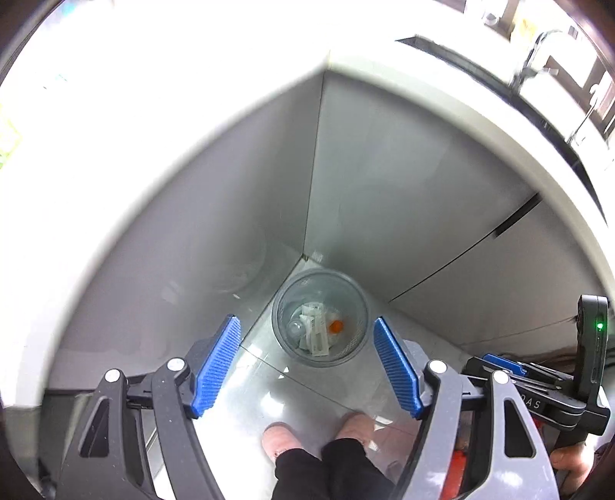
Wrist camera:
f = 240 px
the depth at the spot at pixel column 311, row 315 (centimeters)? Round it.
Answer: 75 cm.
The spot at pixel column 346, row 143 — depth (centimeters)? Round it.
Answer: 35 cm.
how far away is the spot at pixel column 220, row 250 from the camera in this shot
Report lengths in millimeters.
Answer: 294 mm.
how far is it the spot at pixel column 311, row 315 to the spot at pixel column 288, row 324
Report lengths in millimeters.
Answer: 82 mm.
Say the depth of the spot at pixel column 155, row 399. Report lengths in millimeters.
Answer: 51 mm.
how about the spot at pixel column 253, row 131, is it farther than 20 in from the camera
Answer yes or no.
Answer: No.
